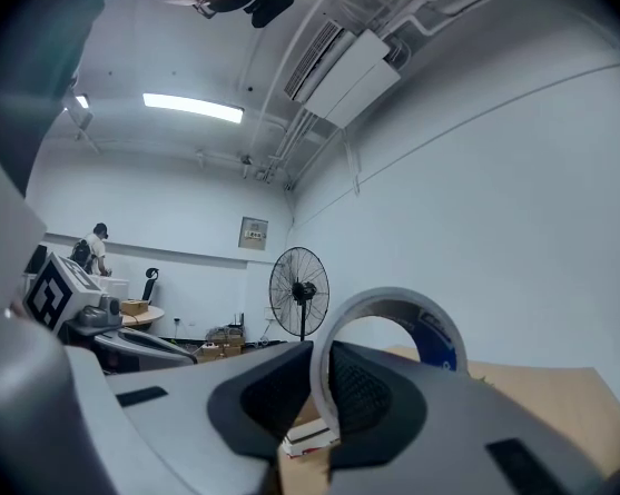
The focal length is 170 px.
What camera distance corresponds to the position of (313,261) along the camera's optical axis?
4.725ft

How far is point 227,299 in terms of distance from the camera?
2.47 m

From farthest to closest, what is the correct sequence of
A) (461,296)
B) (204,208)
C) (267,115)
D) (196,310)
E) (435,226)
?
(204,208), (196,310), (267,115), (435,226), (461,296)

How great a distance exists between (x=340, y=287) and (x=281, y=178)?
240.3cm

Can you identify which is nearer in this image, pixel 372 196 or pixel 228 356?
pixel 372 196

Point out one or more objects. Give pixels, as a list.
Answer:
- roll (399, 318)

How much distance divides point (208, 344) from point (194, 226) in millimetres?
1774

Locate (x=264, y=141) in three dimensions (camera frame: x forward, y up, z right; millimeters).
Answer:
(2343, 1625, -710)

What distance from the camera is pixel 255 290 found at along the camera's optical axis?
8.794 ft

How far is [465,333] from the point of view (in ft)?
1.97

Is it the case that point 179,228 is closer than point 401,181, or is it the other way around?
point 401,181

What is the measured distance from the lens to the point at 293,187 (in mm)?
3226

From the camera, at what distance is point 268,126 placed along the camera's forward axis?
2.06m

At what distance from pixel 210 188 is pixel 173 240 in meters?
1.04

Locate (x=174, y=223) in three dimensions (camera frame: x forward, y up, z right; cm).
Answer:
(224.3, 40.7, -211.1)

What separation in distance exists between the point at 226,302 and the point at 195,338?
2.524ft

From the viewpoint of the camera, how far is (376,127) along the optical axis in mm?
1460

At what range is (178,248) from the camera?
2.23 metres
